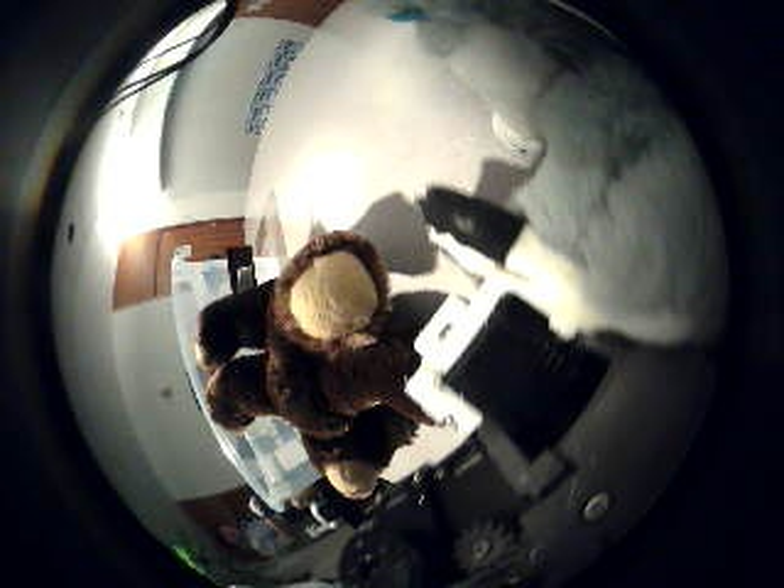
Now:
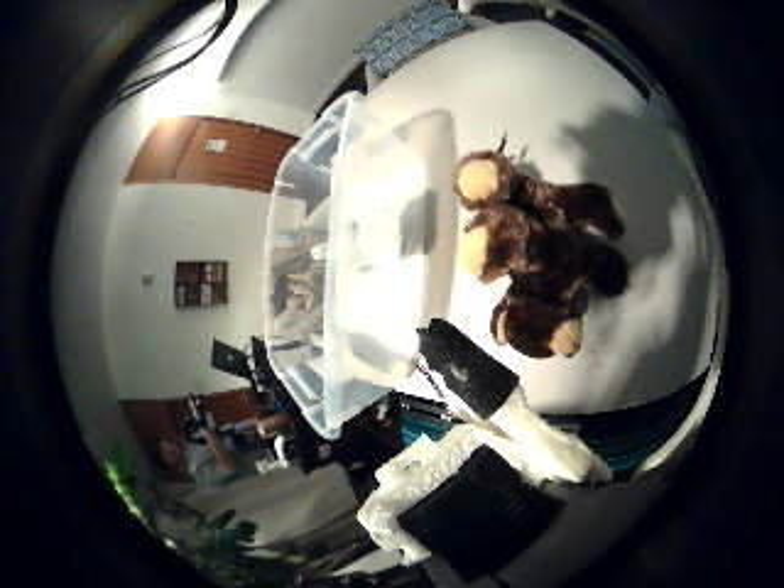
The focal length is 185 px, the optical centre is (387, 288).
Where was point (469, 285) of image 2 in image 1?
hidden
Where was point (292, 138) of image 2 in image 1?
[242, 219]
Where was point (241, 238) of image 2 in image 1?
hidden
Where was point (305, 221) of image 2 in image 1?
hidden
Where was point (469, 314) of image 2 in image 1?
hidden
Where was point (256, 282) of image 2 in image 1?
hidden
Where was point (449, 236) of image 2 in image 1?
hidden
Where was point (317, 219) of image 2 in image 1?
hidden
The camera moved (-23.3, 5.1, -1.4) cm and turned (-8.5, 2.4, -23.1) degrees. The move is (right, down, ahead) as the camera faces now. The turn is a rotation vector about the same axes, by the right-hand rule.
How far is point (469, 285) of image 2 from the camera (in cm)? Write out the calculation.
Match in image 1: hidden, so can't triangulate
Depth ~ 25.1 cm
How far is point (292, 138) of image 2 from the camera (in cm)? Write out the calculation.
Match in image 1: (242, 219)
Lens distortion: too large to triangulate
Depth ~ 244.8 cm
